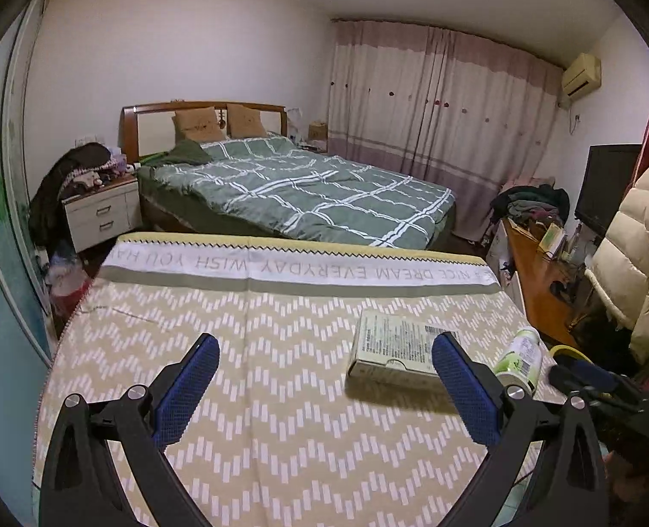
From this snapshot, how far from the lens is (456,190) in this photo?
264.8cm

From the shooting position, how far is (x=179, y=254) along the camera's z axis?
319mm

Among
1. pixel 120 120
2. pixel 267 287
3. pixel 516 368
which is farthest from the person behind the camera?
pixel 120 120

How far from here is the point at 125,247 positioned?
29.6cm

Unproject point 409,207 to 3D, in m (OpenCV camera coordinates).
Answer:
(0.452, -0.300, 1.324)

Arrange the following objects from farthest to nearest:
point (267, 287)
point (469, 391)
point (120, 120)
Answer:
point (120, 120) → point (267, 287) → point (469, 391)

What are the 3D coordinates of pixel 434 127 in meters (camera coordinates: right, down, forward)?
(1.277, -1.571, 2.553)

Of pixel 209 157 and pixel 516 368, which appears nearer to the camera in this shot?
pixel 516 368

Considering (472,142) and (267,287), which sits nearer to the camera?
(267,287)

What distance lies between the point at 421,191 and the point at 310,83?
7.804ft

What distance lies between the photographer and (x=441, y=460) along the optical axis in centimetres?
15.7

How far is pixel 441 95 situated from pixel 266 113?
2019mm

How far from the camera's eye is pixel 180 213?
1.24m

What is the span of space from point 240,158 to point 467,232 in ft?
8.22

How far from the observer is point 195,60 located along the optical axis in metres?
1.61

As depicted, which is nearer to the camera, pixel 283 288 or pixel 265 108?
pixel 283 288

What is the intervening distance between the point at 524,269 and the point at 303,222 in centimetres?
105.4

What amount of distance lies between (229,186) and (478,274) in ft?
3.62

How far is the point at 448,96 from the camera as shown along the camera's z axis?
7.565ft

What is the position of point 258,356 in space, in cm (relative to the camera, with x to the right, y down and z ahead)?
(-6.1, 8.7, 22.9)

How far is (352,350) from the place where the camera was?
241 millimetres

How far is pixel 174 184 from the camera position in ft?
4.07

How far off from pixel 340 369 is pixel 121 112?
232.6cm
